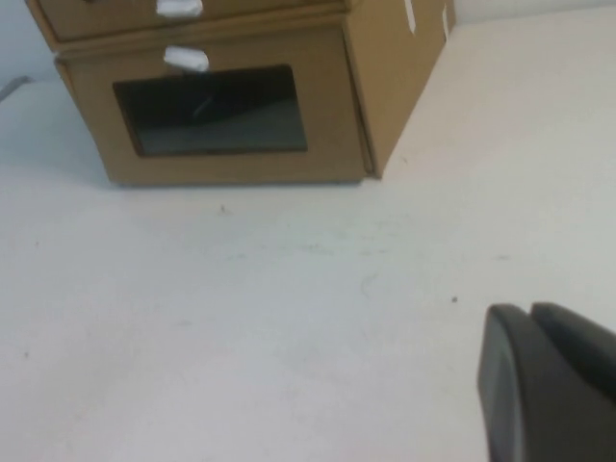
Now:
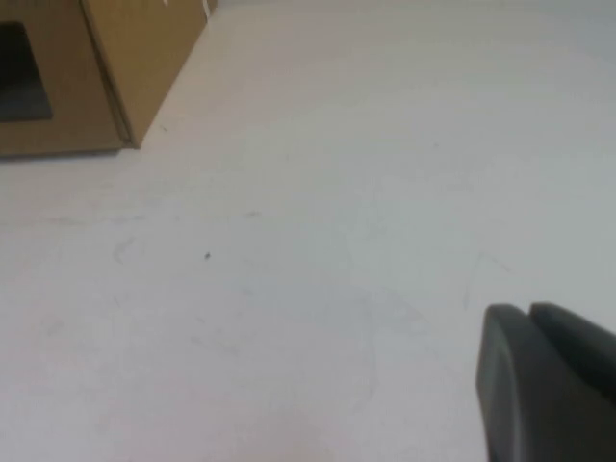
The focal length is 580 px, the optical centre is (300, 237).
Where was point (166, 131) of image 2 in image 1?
[406, 161]
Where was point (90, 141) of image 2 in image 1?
[338, 171]
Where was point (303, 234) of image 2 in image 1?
[562, 286]
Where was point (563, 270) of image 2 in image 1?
out of view
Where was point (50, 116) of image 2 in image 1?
[306, 149]
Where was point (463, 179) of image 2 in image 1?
out of view
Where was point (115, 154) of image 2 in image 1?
[358, 184]
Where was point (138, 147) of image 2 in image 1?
[379, 178]
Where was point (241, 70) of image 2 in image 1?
[483, 95]
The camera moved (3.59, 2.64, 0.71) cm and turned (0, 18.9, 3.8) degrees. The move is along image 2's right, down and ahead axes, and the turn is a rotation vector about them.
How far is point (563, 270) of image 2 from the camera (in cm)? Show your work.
Same point in image 1: out of view, so can't triangulate
Depth by eye ≈ 35.3 cm
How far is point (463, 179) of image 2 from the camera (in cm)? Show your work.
Same point in image 1: out of view, so can't triangulate
Depth by eye ≈ 43.6 cm
